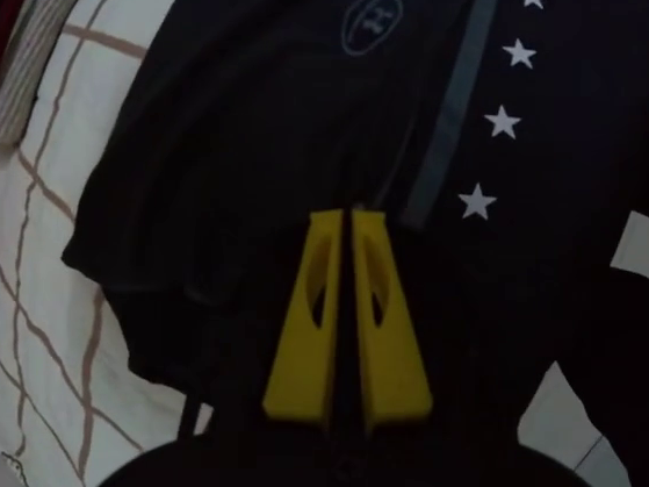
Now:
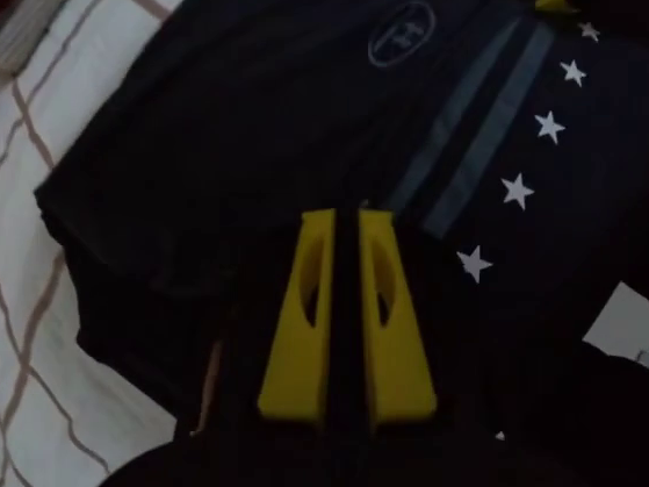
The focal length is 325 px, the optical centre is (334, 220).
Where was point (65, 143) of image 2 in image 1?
[78, 192]
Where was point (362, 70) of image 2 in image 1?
[339, 64]
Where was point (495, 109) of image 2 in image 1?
[474, 73]
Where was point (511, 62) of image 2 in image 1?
[480, 22]
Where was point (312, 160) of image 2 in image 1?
[311, 160]
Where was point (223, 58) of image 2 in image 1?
[207, 83]
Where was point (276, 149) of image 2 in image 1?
[275, 157]
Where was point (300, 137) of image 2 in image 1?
[294, 141]
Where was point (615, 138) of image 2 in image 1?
[600, 74]
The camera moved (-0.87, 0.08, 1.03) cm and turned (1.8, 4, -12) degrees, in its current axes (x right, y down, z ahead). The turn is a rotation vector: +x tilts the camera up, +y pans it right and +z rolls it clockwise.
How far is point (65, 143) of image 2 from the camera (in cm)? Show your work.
In image 1: (78, 192)
Lens distortion: too large to triangulate
Depth by eye ≈ 25.8 cm
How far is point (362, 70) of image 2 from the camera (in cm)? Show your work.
In image 1: (339, 64)
Lens distortion: too large to triangulate
Depth by eye ≈ 20.7 cm
